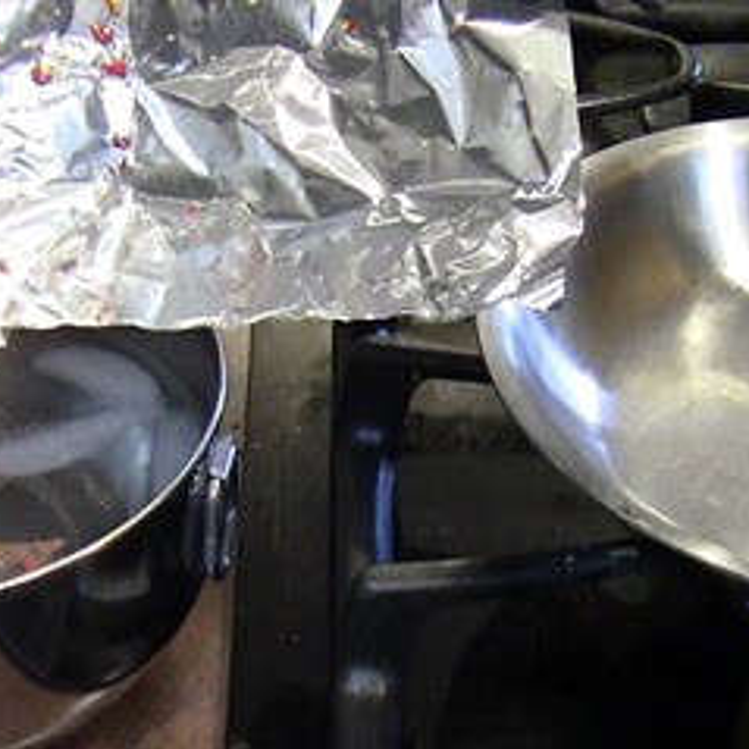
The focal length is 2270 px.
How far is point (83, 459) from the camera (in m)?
0.805
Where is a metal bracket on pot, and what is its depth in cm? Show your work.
Position in the image: (214, 509)
Edge pixels: (208, 578), (220, 434)
Apparent size = √((220 - 208)² + (578 - 434)²) = 144 px
Actual size ≈ 4.3 cm
Distance = focal length × actual size / apparent size = 2270 × 4.3 / 144 = 67.8 cm
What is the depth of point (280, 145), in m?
0.797
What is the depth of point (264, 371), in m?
0.832
